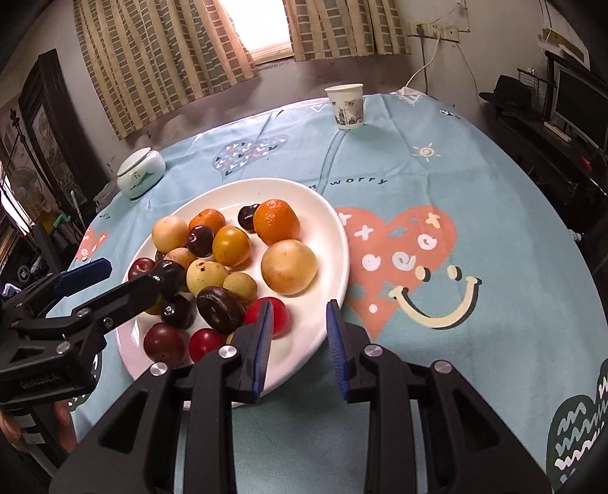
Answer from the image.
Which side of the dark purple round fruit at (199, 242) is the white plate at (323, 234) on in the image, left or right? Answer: right
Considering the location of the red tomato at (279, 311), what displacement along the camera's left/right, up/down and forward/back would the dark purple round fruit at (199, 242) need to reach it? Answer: right: 0.082 m, down: 0.051 m, back: 0.047 m
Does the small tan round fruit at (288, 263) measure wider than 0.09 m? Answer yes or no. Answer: no
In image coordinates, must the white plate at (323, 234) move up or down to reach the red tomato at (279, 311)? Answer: down
